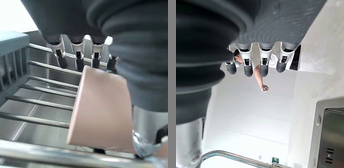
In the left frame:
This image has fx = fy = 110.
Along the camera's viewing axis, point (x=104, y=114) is three inches out.
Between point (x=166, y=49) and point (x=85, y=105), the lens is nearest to point (x=166, y=49).
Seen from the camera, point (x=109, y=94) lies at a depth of three inches.
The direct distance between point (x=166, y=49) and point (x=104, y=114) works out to two inches.
